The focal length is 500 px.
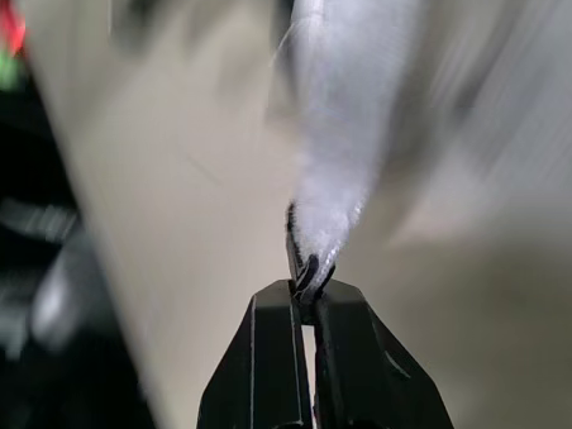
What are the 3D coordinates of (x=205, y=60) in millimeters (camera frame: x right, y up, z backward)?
(-26, 50, -164)

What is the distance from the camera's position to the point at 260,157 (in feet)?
0.459

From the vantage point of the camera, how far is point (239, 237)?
5.46 inches

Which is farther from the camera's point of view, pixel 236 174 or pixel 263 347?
pixel 236 174

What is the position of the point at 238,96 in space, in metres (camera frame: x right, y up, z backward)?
(-0.014, 0.035, -0.152)

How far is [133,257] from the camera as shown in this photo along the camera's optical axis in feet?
0.534

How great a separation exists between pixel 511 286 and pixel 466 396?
0.078 feet

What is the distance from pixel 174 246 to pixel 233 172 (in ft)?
0.100

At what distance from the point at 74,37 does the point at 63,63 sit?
0.47 inches

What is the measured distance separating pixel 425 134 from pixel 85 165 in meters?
0.135

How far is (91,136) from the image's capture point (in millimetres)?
190

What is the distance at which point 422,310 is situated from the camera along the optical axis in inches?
4.11

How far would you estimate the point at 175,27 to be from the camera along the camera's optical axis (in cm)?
17.6

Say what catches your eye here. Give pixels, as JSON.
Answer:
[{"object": "white strap", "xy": [338, 161]}]

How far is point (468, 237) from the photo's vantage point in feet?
0.341

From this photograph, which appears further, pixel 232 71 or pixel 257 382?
pixel 232 71

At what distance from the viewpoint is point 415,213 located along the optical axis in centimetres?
10.9

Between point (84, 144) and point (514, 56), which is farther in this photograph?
point (84, 144)
